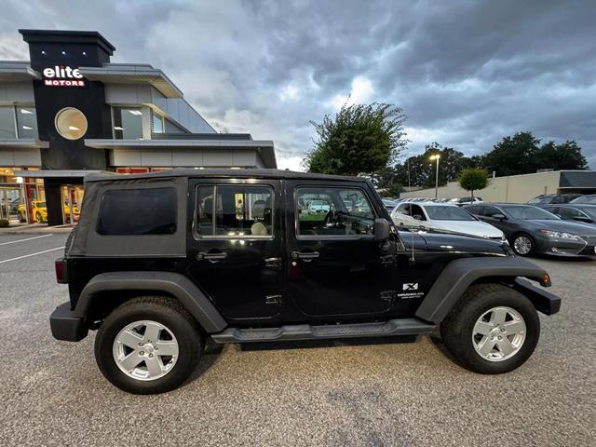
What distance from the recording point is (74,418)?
2164 millimetres

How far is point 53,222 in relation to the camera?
14.8 meters

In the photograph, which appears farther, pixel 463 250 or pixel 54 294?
pixel 54 294

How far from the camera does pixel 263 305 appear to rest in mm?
2617

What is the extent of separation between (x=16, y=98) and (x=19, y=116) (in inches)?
37.5

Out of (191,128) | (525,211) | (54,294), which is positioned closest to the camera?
(54,294)

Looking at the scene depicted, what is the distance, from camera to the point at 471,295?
2.71 meters

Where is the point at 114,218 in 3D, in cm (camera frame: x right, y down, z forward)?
(-166, -5, 255)

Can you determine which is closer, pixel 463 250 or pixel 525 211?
pixel 463 250

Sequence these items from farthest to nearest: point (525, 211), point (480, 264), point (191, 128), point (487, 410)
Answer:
point (191, 128)
point (525, 211)
point (480, 264)
point (487, 410)

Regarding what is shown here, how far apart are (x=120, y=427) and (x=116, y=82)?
55.3 feet

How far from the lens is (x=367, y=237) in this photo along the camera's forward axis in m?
2.70

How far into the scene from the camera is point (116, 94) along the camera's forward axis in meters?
14.4

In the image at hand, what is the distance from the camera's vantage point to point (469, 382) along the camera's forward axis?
8.39 ft

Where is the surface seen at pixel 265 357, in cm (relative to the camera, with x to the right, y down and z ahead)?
(-34, 140, 297)

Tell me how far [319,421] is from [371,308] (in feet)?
3.48

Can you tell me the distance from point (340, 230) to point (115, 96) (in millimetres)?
16550

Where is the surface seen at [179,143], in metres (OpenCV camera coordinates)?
(-5.35, -3.59, 12.76)

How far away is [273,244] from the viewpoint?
8.46 ft

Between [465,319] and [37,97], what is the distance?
19.8 m

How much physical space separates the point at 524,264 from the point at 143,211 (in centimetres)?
366

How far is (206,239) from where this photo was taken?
8.27 ft

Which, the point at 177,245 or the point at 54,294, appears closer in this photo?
the point at 177,245
